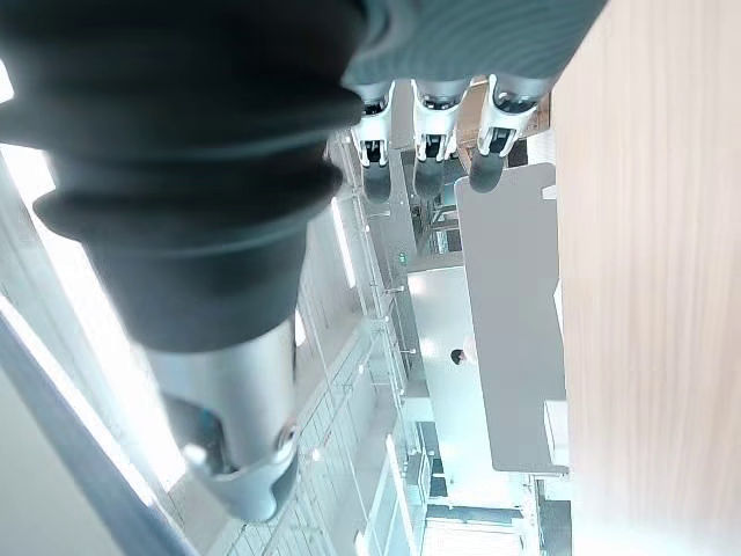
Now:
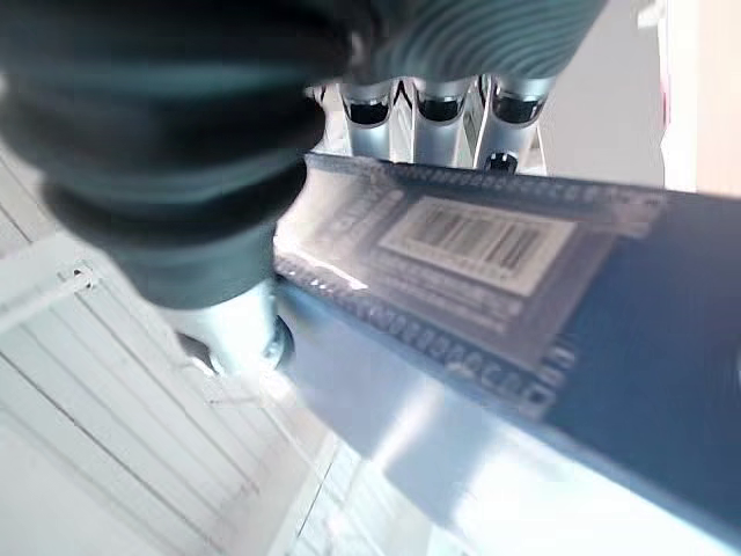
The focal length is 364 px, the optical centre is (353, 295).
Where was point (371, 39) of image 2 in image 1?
on the gripper
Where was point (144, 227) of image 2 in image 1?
on the gripper
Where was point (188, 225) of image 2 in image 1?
on the gripper
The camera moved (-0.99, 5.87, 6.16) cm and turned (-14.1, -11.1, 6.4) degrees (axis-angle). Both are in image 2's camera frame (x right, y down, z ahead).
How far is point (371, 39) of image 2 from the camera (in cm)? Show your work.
Same point in image 1: it moves with the camera, so can't triangulate
Depth by eye ≈ 6.8 cm
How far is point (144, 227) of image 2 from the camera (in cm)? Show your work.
Same point in image 1: it moves with the camera, so can't triangulate
Depth by eye ≈ 5.3 cm
